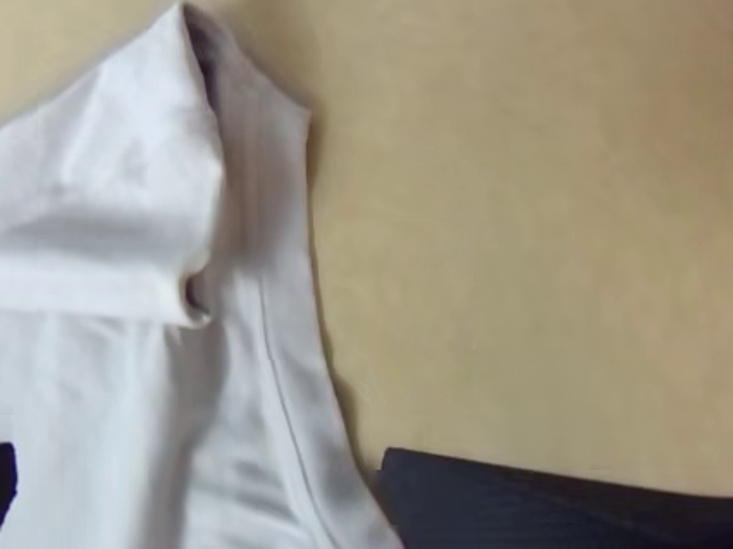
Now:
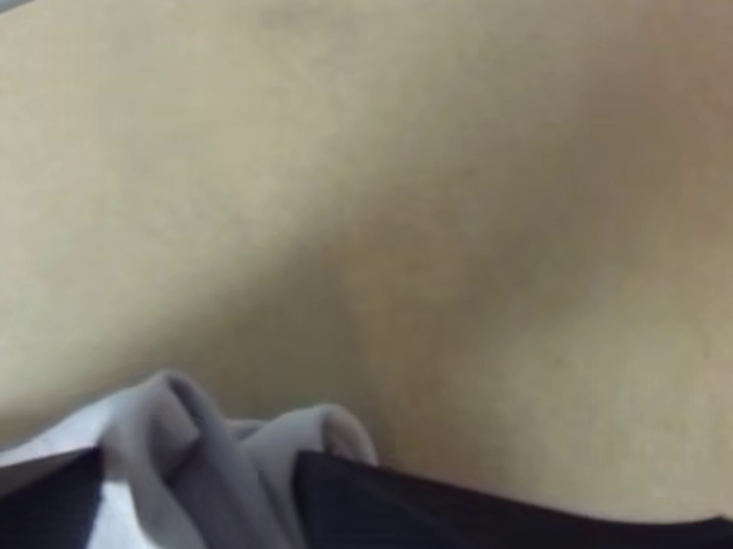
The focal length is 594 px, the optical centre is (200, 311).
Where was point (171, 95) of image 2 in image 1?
out of view
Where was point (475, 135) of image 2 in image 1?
out of view
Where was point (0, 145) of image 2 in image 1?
out of view
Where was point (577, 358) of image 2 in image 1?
out of view
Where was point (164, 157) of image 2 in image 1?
out of view
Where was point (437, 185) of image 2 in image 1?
out of view
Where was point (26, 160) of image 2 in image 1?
out of view
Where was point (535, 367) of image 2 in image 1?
out of view
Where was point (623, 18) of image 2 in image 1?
out of view
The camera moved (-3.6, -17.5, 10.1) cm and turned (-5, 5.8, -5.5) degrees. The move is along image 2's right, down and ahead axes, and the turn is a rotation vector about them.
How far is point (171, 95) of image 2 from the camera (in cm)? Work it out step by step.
Same point in image 1: out of view, so can't triangulate
Estimated depth ≈ 16.8 cm
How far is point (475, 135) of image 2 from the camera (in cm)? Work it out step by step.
Same point in image 1: out of view, so can't triangulate
Estimated depth ≈ 14.2 cm
